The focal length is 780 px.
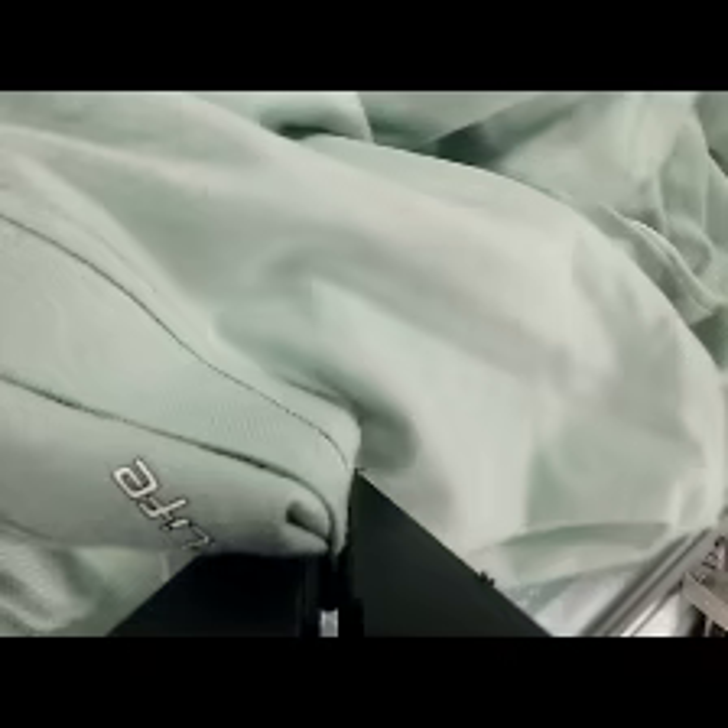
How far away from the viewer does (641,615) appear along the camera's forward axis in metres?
0.494

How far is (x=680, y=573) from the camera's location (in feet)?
1.687

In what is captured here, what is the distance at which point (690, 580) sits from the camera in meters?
0.523

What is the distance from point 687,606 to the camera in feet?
1.749
